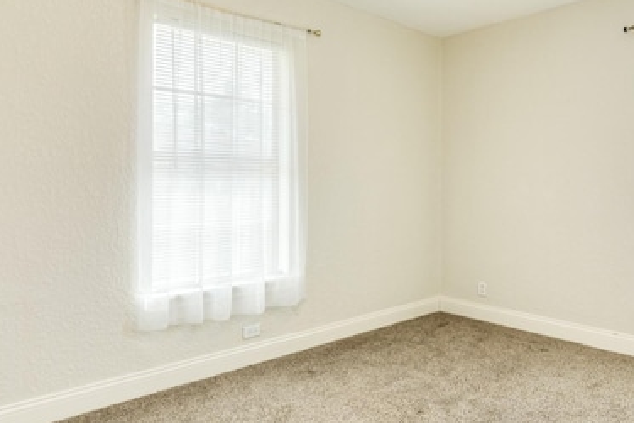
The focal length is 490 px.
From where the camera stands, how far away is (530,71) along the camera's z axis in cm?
374

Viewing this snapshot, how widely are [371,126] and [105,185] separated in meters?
2.02

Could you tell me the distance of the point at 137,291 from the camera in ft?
9.78

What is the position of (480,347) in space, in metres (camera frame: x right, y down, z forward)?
(1.21, 1.00, 3.52)

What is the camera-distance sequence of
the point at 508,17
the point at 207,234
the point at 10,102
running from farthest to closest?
the point at 508,17 > the point at 207,234 > the point at 10,102

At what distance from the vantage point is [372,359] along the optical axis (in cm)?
341

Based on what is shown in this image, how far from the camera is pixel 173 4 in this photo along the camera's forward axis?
301 centimetres

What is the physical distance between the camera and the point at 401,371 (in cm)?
316

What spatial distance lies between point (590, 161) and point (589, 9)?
113cm

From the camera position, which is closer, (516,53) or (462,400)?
(462,400)

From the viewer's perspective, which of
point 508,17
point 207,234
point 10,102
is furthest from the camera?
point 508,17

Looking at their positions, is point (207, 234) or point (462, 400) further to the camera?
point (207, 234)

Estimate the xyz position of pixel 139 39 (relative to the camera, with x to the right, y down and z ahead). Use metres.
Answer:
(-0.97, -0.97, 2.92)

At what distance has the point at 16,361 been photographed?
106 inches

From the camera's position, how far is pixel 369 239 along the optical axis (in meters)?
4.07

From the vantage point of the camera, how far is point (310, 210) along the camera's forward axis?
12.1 ft

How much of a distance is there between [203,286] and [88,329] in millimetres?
620

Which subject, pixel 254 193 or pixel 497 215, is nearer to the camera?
pixel 254 193

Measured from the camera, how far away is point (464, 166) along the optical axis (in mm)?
4330

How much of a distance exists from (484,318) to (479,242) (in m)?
0.66

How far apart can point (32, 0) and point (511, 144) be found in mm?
3306

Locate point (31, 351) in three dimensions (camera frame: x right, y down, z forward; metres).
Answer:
(-1.38, 0.68, 2.73)

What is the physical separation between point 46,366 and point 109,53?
1659mm
